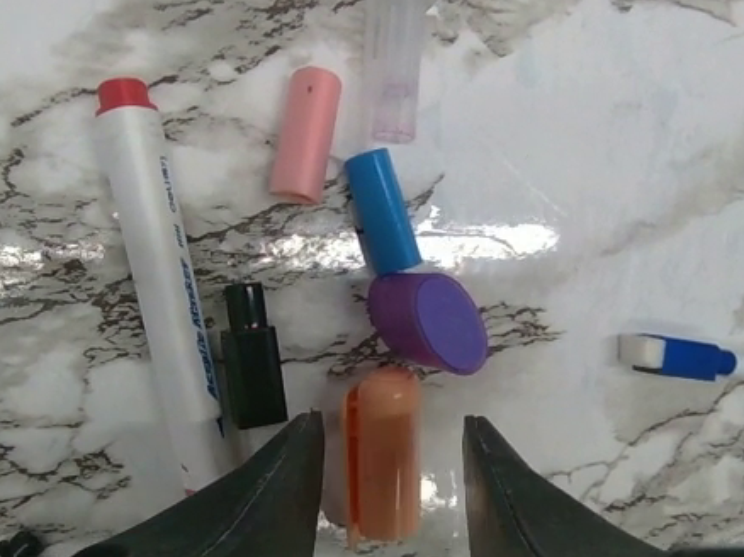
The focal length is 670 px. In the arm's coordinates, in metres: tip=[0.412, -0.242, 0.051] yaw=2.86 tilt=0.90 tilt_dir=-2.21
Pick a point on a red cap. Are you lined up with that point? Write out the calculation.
Red cap: pixel (124, 92)
Spot straight below the gripper: (379, 425)
Gap right in the image ≈ -0.054 m
Gap up in the image ≈ 0.074 m
Image right, in the arm's axes = (cos(yaw), sin(yaw)) = (cos(2.86), sin(2.86)) = (-0.961, 0.278)
Image up, in the arm's axes = (-sin(yaw), cos(yaw)) = (-0.278, -0.961)
Move = gap right * image right + gap up * image up = -0.054 * (-0.961, 0.278) + 0.074 * (-0.278, -0.961) = (0.031, -0.086) m
Target = tip + move = (0.412, -0.242) + (0.031, -0.086) = (0.443, -0.328) m
Length of the move = sqrt(0.031^2 + (-0.086)^2) = 0.091 m
Lined up (within 0.02 m)? 0.091 >= 0.02, so no
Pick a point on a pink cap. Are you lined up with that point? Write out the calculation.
Pink cap: pixel (299, 174)
Spot straight below the gripper: (379, 425)
Gap right in the image ≈ -0.016 m
Gap up in the image ≈ 0.060 m
Image right, in the arm's axes = (cos(yaw), sin(yaw)) = (cos(2.86), sin(2.86)) = (-0.961, 0.278)
Image up, in the arm's axes = (-sin(yaw), cos(yaw)) = (-0.278, -0.961)
Move = gap right * image right + gap up * image up = -0.016 * (-0.961, 0.278) + 0.060 * (-0.278, -0.961) = (-0.001, -0.062) m
Target = tip + move = (0.412, -0.242) + (-0.001, -0.062) = (0.411, -0.304) m
Length of the move = sqrt((-0.001)^2 + (-0.062)^2) = 0.062 m
Lined up (within 0.02 m)? 0.062 >= 0.02, so no
